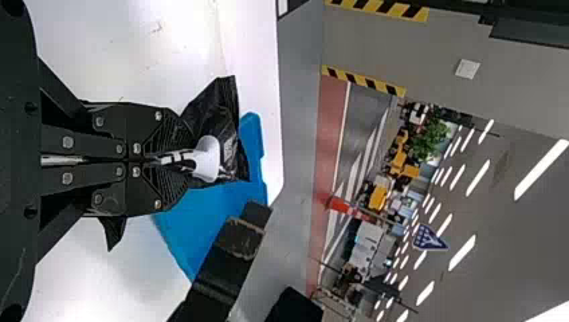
Find the depth of pixel (473, 196).
A. 4.2 m
B. 6.3 m
C. 2.8 m
B.

How far is it from pixel (401, 278) over to pixel (493, 103)?
A. 7.6 m
B. 31.0 m
C. 15.3 m
D. 3.7 m
A.

Which would the camera see as farther away: pixel (482, 132) or pixel (533, 269)?
A. pixel (533, 269)
B. pixel (482, 132)
B.

